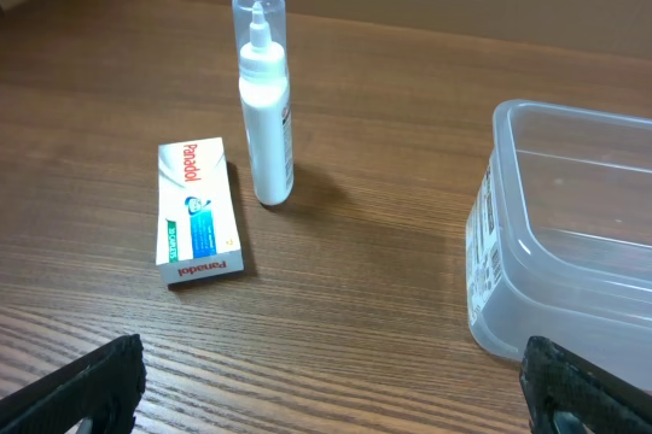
If someone wants the gripper to touch the bottle @ x=260, y=34, which way, left or right, should they move it in the camera's view?

left

Which direction, left or right, do you sweep the bottle @ x=260, y=34 to get it closer to the gripper, as the camera sees it?

right

